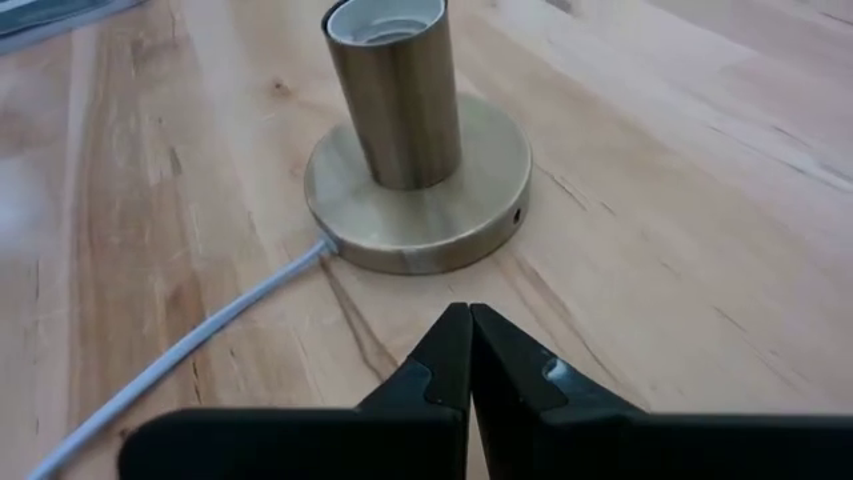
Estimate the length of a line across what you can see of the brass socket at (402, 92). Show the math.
Physical size ≈ 3.7 cm
Edge pixels: (346, 98), (454, 87)
Size in pixels = √((454 - 346)² + (98 - 87)²) = 109 px
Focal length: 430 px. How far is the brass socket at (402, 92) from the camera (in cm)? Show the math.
Depth = focal length × physical size / size in pixels = 430 × 3.7 / 109 = 14.6 cm
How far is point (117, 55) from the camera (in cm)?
31.5
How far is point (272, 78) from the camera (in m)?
0.267
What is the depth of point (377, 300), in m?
0.159
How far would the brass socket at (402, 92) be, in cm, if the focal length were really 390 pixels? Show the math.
Depth = focal length × physical size / size in pixels = 390 × 3.7 / 109 = 13.2 cm
